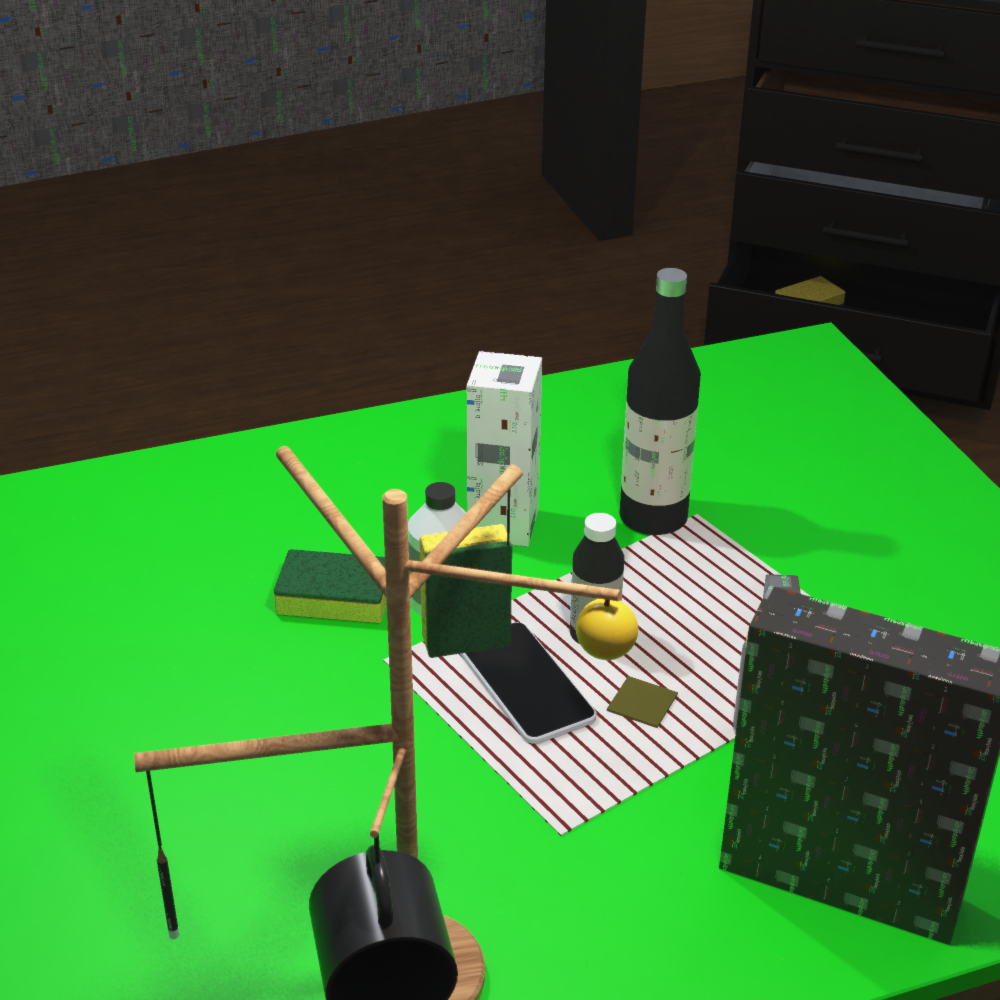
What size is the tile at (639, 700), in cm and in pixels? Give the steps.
Actual span ≈ 5.2 cm
Endpoints: (617, 693), (667, 710)
Span in the image = sqrt((667 - 617)^2 + (710 - 693)^2) = 53 px
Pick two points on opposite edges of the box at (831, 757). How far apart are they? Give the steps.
Actual span ≈ 20.1 cm
Endpoints: (736, 731), (987, 800)
Span in the image = sqrt((987 - 736)^2 + (800 - 731)^2) = 260 px
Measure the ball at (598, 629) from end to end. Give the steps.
Actual span ≈ 3.8 cm
Endpoints: (576, 629), (637, 629)
Span in the image = 637 - 576 = 61 px
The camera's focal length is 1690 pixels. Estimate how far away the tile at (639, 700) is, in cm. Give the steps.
Depth = focal length * actual span / span in the image = 1690 * 5.2 / 53 = 165.8 cm
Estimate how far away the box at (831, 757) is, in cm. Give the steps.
Depth = focal length * actual span / span in the image = 1690 * 20.1 / 260 = 130.7 cm
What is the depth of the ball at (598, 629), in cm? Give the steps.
Depth = focal length * actual span / span in the image = 1690 * 3.8 / 61 = 105.3 cm
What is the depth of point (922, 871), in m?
1.371
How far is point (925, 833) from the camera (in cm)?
134.7
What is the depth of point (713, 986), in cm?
136.9
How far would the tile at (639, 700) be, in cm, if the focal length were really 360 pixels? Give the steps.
Depth = focal length * actual span / span in the image = 360 * 5.2 / 53 = 35.3 cm
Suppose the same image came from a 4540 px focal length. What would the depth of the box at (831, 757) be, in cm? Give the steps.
Depth = focal length * actual span / span in the image = 4540 * 20.1 / 260 = 351.0 cm
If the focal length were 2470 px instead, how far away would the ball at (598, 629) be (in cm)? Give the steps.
Depth = focal length * actual span / span in the image = 2470 * 3.8 / 61 = 153.9 cm
